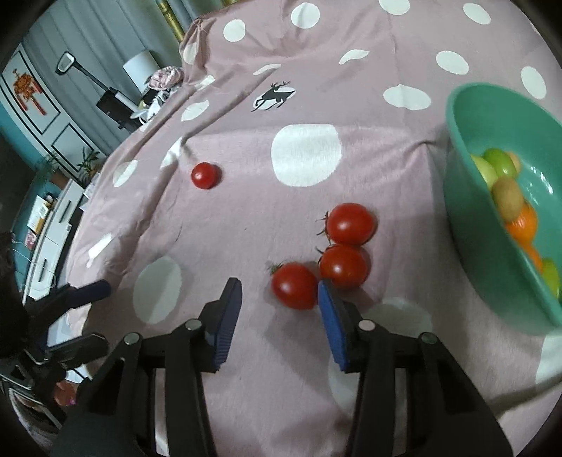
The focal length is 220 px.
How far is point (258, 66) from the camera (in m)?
0.404
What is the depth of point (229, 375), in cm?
12.2
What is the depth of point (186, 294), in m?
0.168
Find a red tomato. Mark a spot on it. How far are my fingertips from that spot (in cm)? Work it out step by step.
Where the fingertips would meet: at (284, 289), depth ≈ 12.9 cm
Red tomato: at (293, 283), depth ≈ 12.2 cm
Ahead = object depth − fingertip depth = 12.2 − 12.9 = -0.7 cm
Right of the fingertips ≈ 0.6 cm
Down from the fingertips ≈ -0.6 cm
Distance = √(ahead² + right² + down²) = √((-0.7)² + 0.6² + (-0.6)²) = 1.1 cm
